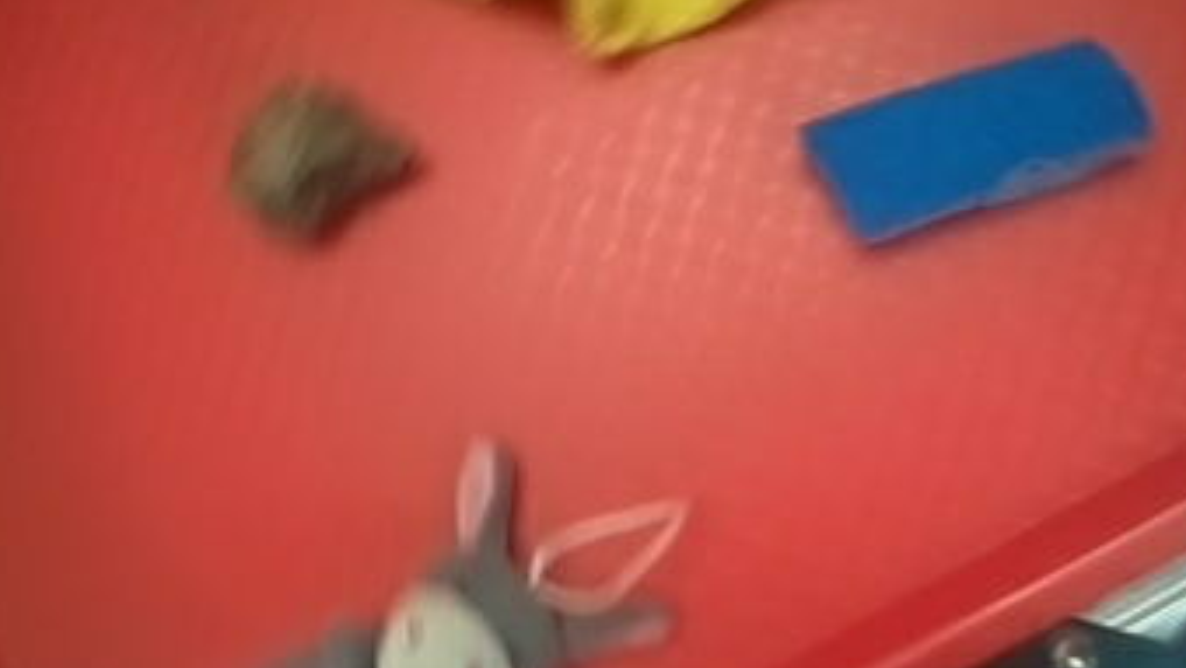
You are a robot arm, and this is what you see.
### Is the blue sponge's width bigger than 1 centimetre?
Yes.

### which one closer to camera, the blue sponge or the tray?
The blue sponge.

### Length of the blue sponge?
Roughly 7.1 centimetres.

